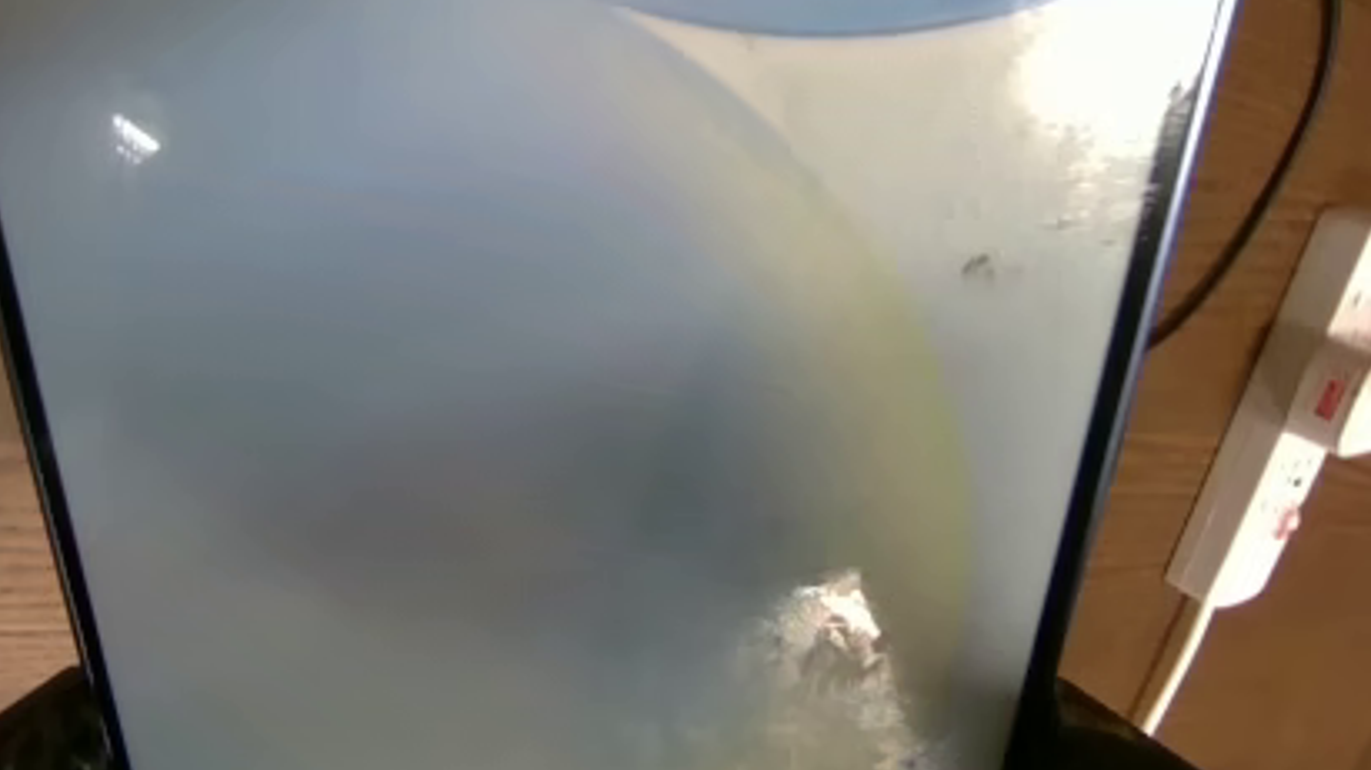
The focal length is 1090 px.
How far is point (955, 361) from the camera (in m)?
0.072
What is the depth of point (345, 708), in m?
0.086
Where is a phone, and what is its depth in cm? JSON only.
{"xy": [582, 95], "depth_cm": 6.6}
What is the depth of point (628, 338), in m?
0.072
